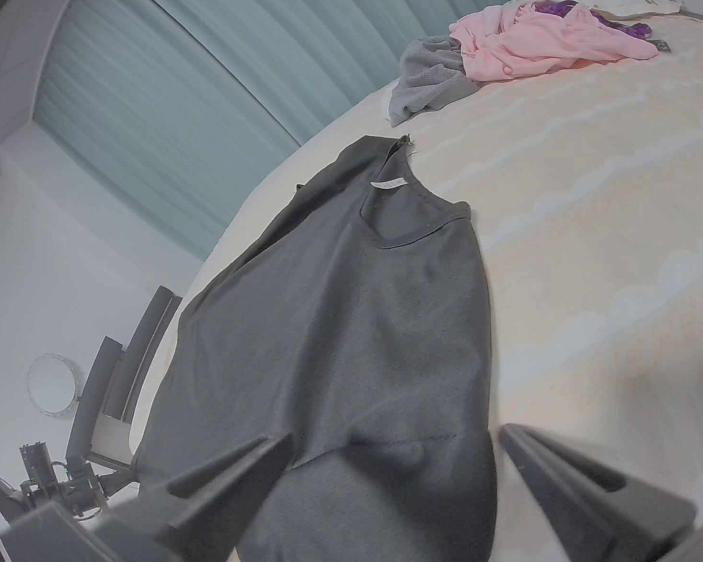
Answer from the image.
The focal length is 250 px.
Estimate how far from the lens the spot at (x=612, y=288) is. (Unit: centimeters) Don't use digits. Seven centimetres.
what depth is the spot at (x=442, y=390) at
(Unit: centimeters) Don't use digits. Nine centimetres.
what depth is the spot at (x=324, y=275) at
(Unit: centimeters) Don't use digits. Twenty-two centimetres.
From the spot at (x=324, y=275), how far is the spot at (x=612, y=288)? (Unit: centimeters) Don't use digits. Twenty centimetres.
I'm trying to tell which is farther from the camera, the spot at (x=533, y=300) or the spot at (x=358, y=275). The spot at (x=358, y=275).
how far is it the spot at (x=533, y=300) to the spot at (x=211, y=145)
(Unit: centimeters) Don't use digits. Two hundred seven centimetres.
